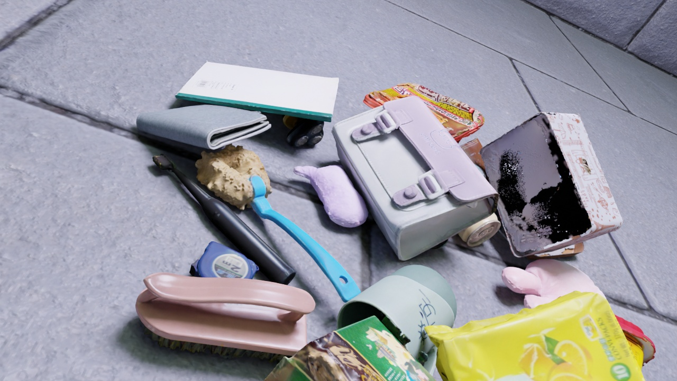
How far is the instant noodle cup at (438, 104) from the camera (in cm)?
81.5
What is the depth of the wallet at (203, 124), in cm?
58.9
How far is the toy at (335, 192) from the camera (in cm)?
62.6
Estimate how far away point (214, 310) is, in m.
0.385
